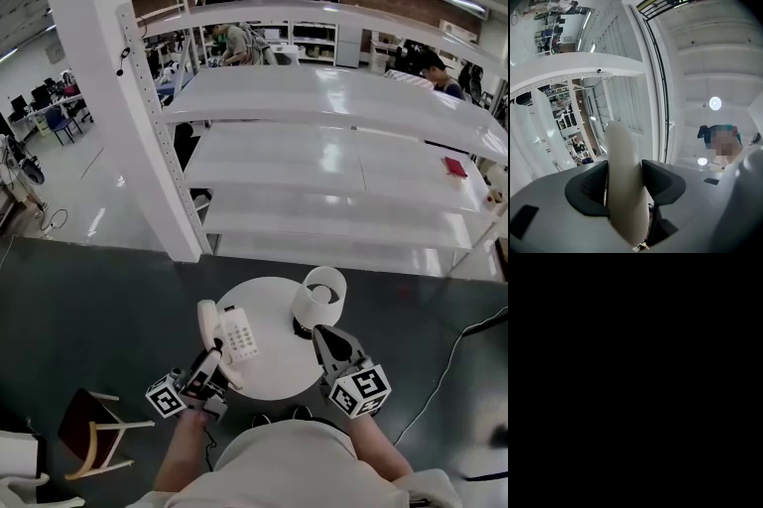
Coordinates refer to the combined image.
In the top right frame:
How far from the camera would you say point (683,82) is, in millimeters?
About 2657 millimeters

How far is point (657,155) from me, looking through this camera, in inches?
About 81.1 inches

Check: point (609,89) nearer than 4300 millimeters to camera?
Yes

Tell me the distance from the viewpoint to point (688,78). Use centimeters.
About 246.5 centimeters

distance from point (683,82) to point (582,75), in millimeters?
About 3527 millimeters

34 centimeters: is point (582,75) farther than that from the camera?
Yes

